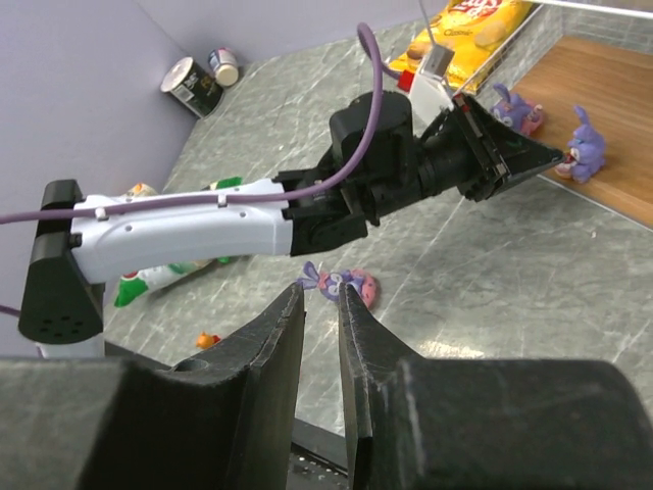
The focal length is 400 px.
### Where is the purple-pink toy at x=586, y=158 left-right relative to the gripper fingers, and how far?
That's 10.4 inches right.

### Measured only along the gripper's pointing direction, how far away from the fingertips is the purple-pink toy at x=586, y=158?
Estimated 10.0 inches.

